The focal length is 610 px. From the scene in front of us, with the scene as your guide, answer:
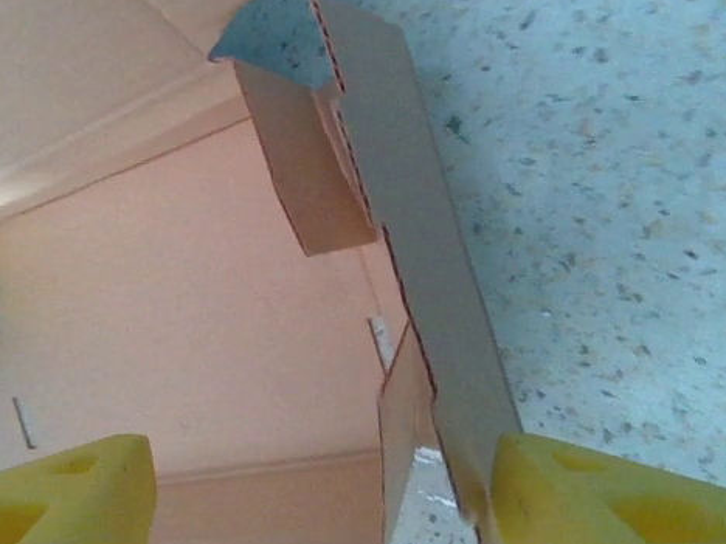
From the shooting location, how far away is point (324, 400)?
0.176 metres

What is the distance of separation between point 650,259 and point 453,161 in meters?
0.050

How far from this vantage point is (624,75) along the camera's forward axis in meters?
0.136

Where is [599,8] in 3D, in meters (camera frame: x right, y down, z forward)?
(0.052, -0.058, 0.135)

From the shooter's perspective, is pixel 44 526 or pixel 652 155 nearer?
pixel 44 526

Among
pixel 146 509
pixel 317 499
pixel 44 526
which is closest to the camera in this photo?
pixel 44 526

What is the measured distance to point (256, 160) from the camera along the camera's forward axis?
16.7 centimetres

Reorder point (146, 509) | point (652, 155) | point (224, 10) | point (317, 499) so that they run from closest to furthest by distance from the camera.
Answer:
1. point (146, 509)
2. point (224, 10)
3. point (652, 155)
4. point (317, 499)

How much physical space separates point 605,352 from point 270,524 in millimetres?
94

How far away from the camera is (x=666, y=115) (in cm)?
13.5

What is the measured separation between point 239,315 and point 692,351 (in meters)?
0.116

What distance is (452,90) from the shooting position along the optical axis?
0.148 meters

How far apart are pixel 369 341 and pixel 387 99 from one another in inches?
2.81

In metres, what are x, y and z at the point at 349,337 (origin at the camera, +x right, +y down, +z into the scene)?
(-0.004, 0.018, 0.169)

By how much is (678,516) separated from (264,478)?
0.430 ft

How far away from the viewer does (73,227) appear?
192 mm

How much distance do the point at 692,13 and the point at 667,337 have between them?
0.071 meters

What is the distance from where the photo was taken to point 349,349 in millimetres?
170

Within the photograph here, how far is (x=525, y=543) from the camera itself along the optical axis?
0.277 feet

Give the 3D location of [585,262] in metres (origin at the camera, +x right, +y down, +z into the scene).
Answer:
(0.052, -0.002, 0.147)

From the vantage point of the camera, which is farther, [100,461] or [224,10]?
[224,10]

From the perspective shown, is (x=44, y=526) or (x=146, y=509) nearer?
(x=44, y=526)

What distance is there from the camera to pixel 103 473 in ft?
0.249
